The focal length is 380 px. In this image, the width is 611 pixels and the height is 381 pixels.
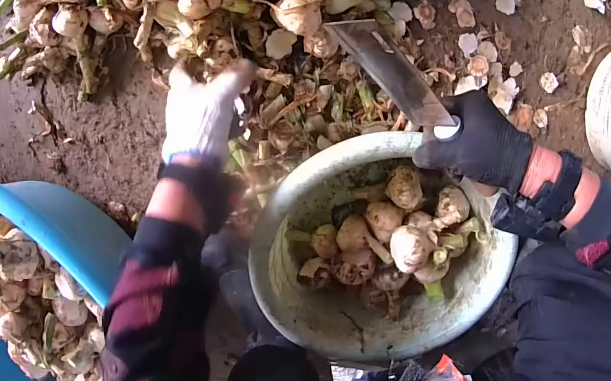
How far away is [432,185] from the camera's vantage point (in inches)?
19.61

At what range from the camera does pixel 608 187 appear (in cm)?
24.5

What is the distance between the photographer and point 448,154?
0.289m

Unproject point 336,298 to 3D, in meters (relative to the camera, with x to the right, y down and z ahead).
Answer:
(0.046, 0.165, 0.556)

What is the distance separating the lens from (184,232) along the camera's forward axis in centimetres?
33.6

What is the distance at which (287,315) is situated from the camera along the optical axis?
1.552 ft

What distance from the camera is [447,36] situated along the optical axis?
45.2 centimetres

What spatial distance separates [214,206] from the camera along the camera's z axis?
0.381 m

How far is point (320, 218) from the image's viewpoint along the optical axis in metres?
0.523

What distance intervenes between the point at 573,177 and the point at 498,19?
0.289 metres

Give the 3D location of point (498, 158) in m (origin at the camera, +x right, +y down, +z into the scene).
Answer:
(0.152, -0.021, 0.271)

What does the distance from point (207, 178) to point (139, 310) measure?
0.142m

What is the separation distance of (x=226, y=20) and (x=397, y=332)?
48.4 cm

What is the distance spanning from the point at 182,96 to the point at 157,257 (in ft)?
0.532

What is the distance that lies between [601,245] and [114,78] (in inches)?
23.88

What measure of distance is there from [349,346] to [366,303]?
73 millimetres

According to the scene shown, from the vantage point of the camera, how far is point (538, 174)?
267 millimetres

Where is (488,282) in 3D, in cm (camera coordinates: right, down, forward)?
(24.7, 13.2, 46.3)
